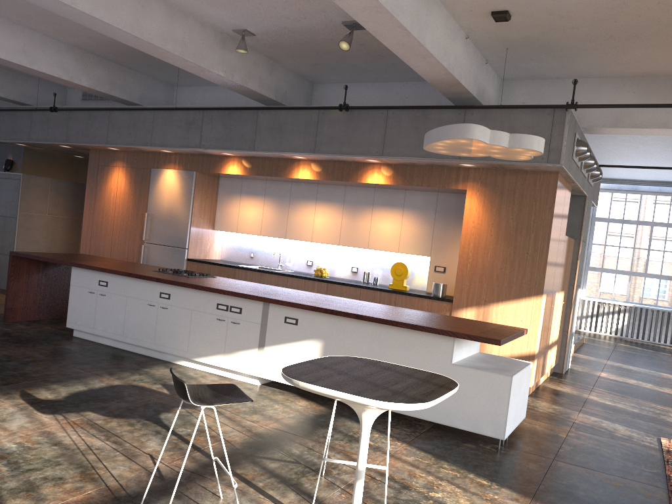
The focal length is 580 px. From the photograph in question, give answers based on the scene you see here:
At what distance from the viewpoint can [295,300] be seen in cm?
592

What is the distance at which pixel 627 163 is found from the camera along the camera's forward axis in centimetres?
1243

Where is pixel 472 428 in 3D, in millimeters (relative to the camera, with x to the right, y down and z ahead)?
(969, 1425, 5046)

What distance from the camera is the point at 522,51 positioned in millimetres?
6531

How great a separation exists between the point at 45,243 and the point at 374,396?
34.2 feet

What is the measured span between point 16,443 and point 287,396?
2.50 metres

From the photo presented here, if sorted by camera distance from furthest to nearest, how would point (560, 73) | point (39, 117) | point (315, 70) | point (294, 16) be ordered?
point (39, 117) → point (315, 70) → point (560, 73) → point (294, 16)

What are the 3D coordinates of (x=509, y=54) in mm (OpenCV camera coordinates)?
(1709, -2413, 6680)

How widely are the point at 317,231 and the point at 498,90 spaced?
3.29 metres

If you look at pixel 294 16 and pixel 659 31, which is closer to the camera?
pixel 659 31

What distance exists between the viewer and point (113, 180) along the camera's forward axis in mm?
10131

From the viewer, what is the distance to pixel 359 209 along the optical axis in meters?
8.57

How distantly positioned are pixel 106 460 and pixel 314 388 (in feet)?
6.54

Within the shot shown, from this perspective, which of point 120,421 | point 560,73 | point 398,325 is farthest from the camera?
point 560,73

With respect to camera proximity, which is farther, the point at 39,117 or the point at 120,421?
the point at 39,117

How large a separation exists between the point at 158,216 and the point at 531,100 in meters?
6.05

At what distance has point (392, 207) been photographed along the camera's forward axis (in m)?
8.33

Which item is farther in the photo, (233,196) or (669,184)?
(669,184)

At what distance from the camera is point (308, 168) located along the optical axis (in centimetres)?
834

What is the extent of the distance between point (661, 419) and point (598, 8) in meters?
4.58

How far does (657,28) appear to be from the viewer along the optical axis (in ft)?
18.0

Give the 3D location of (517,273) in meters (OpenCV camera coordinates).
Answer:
(1.88, 0.11, 6.97)

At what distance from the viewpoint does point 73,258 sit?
7.85 meters
